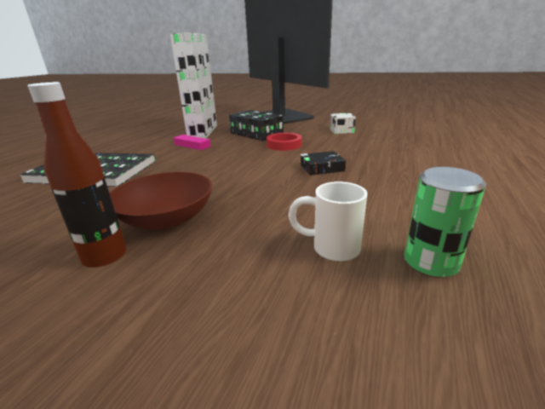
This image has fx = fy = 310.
the can located at (x=443, y=220) further from lens than the spot at (x=186, y=216)
Answer yes or no.
no

The spot at (x=215, y=88) or the monitor located at (x=289, y=47), which one's closer?
the monitor located at (x=289, y=47)

How far apart are the monitor located at (x=289, y=47) and the box located at (x=194, y=83) in real space, point to point? Use inches.
15.4 inches

Compute the depth of the box located at (x=194, y=83) in camera coordinates. Use inches.
35.5 inches

Straight-line distance, the can located at (x=443, y=220) to the spot at (x=215, y=88)? Use inches.
83.0 inches

From this vantage point, how far off is the spot at (x=521, y=311)? Use inches.
12.9 inches

Check if the spot at (x=235, y=120) is closer to camera than the spot at (x=409, y=103). Answer yes or no.
yes

